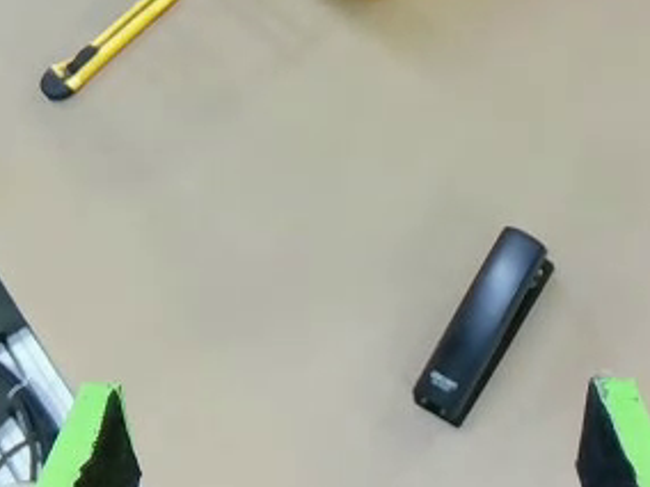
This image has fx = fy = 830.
48 mm of clearance, enough for the black stapler?
yes
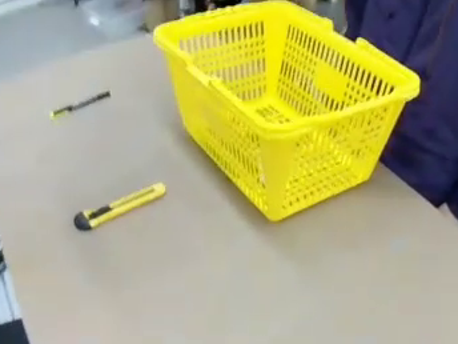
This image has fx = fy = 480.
200 mm of clearance, enough for the yellow shopping basket?
no
